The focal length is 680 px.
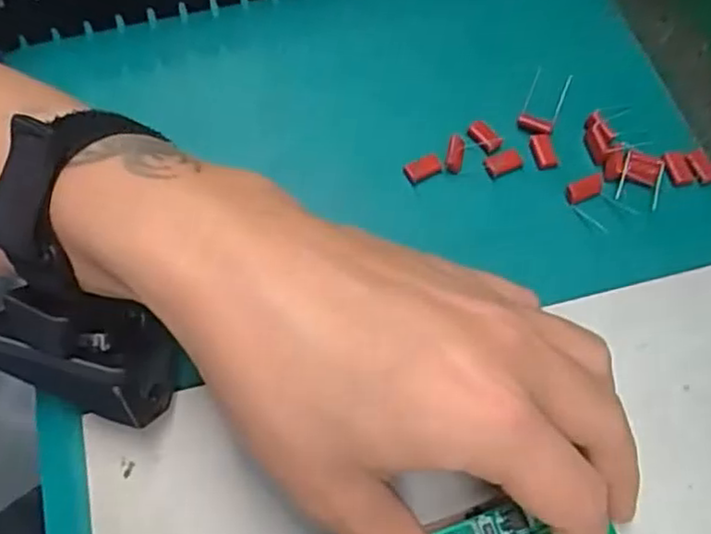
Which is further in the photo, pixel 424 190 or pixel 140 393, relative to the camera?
pixel 424 190

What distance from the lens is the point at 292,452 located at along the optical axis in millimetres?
183

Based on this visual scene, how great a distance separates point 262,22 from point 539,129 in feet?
0.501

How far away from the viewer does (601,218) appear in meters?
0.299

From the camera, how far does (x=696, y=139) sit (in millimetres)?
315

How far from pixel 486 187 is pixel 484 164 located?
0.034 feet

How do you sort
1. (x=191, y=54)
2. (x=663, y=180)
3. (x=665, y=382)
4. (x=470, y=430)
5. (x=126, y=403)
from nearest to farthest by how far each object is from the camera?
(x=470, y=430)
(x=126, y=403)
(x=665, y=382)
(x=663, y=180)
(x=191, y=54)

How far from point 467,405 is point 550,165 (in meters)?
0.166

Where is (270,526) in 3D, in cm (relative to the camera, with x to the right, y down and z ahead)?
(-3.0, 9.1, 23.9)

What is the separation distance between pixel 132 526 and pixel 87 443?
0.114 ft

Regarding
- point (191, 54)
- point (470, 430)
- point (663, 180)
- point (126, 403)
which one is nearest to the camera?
point (470, 430)

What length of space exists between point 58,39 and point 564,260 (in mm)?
260

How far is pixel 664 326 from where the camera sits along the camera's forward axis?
274 mm

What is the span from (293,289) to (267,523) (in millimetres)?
106

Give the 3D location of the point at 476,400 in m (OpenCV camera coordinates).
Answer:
(0.031, 0.034, 0.175)

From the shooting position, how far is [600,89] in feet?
1.050

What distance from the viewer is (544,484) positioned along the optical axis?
0.606ft

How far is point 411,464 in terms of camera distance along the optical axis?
0.595 feet

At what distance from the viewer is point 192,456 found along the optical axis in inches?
9.80

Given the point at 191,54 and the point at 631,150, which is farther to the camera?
the point at 191,54

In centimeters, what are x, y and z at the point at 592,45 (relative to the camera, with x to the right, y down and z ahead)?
(11.5, -10.7, 33.0)

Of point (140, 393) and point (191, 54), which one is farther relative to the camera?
point (191, 54)

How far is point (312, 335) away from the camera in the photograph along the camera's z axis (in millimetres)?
177
